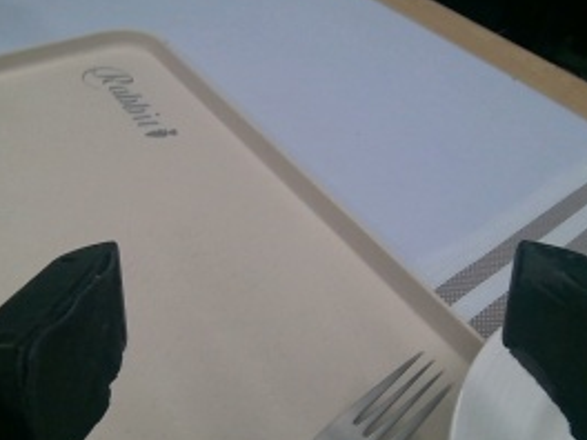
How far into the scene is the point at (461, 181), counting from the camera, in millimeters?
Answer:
317mm
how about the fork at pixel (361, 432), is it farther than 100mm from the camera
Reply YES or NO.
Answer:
YES
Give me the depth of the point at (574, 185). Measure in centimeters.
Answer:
32cm
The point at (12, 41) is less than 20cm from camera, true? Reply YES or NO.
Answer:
NO
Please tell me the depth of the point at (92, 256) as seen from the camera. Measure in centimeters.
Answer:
8cm
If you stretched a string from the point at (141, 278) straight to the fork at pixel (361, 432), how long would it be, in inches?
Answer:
5in
